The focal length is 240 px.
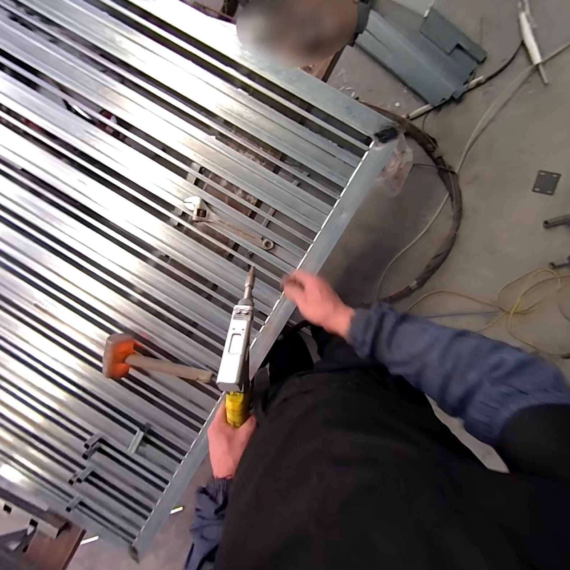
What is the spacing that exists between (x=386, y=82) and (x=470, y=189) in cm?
70.0

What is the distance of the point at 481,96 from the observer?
1.192m

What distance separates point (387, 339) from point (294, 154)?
1.530ft

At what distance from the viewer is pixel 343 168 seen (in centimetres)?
56.4

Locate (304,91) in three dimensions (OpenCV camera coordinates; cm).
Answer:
(4.5, -44.7, 56.4)

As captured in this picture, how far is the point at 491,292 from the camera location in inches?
52.25

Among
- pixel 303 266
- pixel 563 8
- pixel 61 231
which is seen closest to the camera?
pixel 303 266

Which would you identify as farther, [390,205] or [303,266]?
[390,205]

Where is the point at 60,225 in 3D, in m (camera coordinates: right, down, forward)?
(-0.645, -0.170, 0.700)

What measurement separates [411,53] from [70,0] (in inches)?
52.14

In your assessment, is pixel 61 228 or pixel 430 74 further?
pixel 430 74

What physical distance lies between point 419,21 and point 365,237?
3.195 ft

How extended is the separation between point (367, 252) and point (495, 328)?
812 millimetres

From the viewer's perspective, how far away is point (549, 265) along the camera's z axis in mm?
1263

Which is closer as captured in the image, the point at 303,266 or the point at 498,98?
the point at 303,266

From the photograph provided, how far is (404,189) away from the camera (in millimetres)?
1245

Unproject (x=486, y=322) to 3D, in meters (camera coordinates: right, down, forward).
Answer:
(1.115, 0.208, 1.349)

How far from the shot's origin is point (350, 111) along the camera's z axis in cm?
54.9

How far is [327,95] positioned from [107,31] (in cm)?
59.5

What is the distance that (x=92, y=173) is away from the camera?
0.674 meters

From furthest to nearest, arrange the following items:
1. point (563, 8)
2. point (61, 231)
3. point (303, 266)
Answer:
point (563, 8) > point (61, 231) > point (303, 266)

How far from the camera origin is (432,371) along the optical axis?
33.3 cm

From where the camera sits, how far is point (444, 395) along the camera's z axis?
0.331 metres
